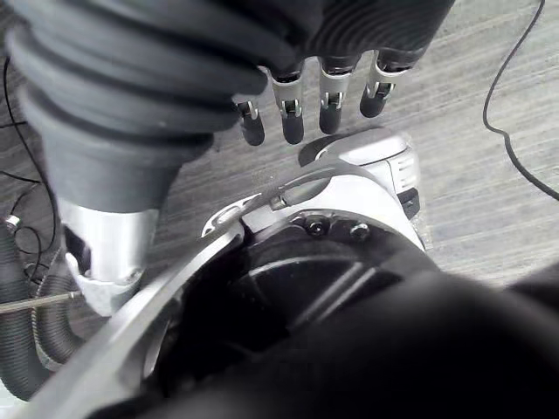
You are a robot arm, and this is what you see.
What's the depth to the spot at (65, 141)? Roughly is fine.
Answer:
49 mm
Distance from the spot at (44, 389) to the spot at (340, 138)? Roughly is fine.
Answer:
592 mm
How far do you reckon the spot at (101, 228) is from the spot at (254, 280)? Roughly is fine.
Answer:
46 mm
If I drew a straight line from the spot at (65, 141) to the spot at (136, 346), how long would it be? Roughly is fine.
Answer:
47 mm
